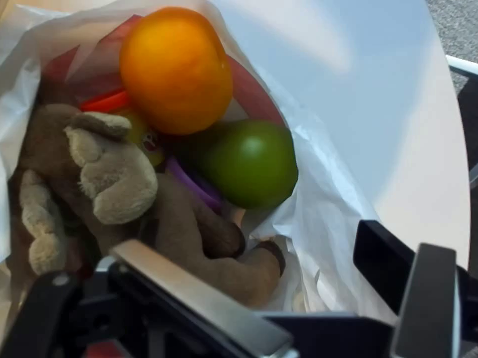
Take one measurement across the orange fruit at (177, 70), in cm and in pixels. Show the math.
Physical size ≈ 6.2 cm
Endpoints: (127, 95), (223, 49)
Size in pixels = √((223 − 127)² + (95 − 49)²) = 106 px
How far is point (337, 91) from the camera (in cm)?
29.1
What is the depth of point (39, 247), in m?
0.18
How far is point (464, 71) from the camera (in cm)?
98.1
